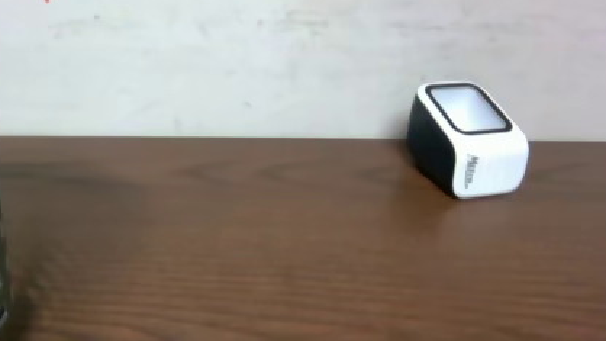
I need the width of the scanner @ 469,138. Report lengths in inches. Number only.
4.7

